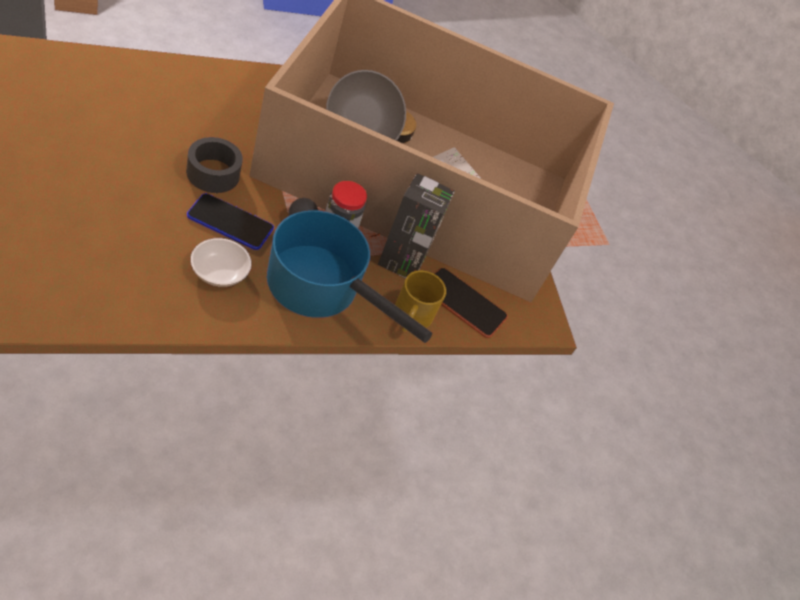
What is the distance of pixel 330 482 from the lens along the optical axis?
2338mm

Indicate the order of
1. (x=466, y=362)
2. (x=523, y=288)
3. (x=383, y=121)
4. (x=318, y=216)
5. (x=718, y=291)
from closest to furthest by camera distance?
(x=318, y=216)
(x=523, y=288)
(x=383, y=121)
(x=466, y=362)
(x=718, y=291)

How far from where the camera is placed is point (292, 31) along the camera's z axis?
11.478 feet

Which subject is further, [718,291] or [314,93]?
[718,291]

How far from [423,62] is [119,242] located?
747mm

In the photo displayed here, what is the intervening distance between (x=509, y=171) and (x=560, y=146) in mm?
121

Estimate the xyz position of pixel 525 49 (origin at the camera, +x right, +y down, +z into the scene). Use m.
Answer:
(0.563, -1.123, 3.864)

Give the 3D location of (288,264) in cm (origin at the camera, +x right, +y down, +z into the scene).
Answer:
(-20.2, -6.4, 156.3)

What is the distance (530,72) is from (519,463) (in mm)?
1223

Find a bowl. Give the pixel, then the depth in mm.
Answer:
(220, 262), 1527 mm

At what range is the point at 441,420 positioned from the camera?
2552 mm

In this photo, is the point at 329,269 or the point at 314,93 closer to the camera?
the point at 329,269

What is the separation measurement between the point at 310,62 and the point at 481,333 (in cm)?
63.5

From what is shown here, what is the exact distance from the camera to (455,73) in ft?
5.972

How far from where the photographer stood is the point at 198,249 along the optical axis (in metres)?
1.508

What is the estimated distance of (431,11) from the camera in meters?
3.851

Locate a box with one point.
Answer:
(415, 225)

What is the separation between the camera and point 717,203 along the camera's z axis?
3547 mm

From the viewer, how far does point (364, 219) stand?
165.8 cm
